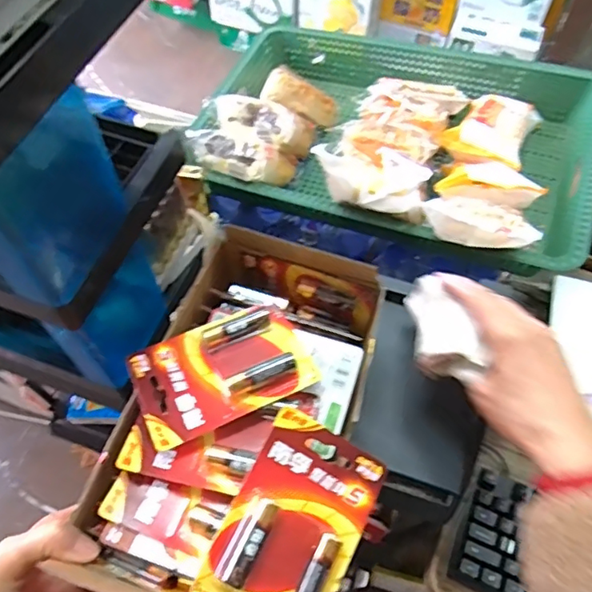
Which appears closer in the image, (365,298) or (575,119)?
(365,298)

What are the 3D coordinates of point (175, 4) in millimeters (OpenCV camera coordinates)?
(-434, -1051, 1958)

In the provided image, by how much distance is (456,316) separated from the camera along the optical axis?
405 millimetres

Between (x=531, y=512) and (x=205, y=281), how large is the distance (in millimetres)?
277

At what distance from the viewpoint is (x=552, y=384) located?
0.34 m

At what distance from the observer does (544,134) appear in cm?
81.0

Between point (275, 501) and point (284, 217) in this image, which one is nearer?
point (275, 501)

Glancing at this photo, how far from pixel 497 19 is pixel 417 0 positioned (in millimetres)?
265

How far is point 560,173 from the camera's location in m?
0.77

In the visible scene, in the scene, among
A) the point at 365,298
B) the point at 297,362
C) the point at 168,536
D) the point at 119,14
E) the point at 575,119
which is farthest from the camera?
the point at 575,119

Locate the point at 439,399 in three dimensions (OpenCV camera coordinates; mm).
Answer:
(123, 89, 466)

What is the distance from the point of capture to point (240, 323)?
389 mm

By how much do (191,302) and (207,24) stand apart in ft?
6.51

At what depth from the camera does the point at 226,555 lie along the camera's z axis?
308mm

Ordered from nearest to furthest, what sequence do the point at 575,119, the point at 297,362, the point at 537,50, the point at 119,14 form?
1. the point at 119,14
2. the point at 297,362
3. the point at 575,119
4. the point at 537,50

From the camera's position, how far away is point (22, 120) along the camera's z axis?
256 millimetres

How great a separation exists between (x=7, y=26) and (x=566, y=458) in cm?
37.1

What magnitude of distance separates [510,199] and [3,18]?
523 mm

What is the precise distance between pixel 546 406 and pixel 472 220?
0.920 ft

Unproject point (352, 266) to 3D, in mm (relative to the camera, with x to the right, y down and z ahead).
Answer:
(44, -23, 421)

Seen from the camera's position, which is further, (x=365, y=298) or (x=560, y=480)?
(x=365, y=298)

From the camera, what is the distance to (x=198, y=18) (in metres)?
2.06

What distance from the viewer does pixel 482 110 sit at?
0.74m
